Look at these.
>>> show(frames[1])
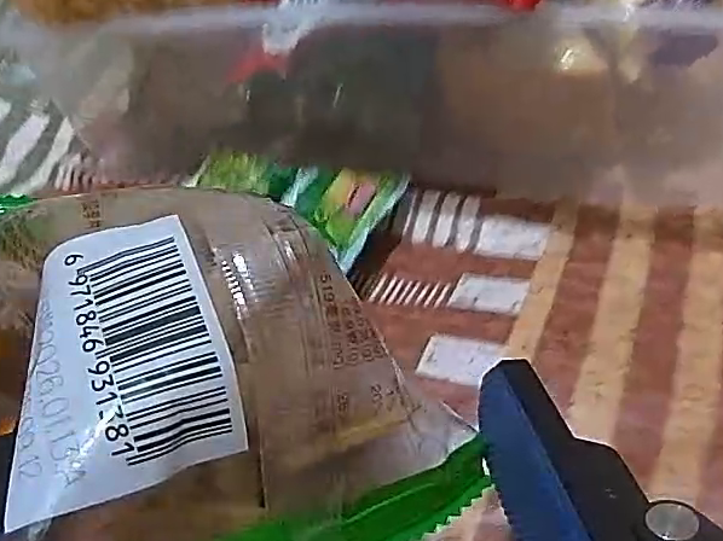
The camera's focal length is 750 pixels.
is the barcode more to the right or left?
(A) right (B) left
B
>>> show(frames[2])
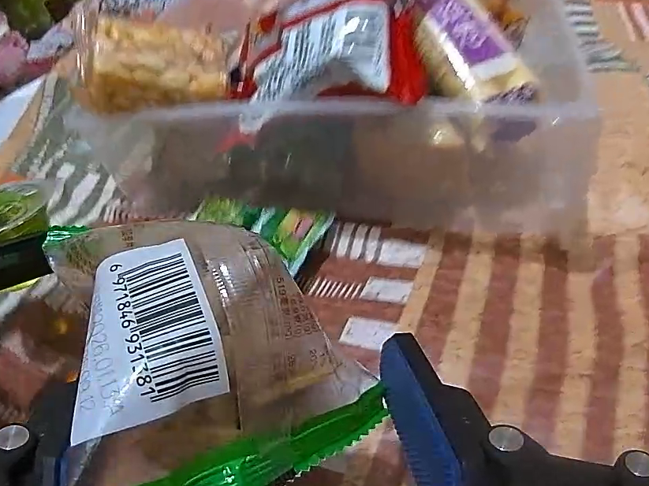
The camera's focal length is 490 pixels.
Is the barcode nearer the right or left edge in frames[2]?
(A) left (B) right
A
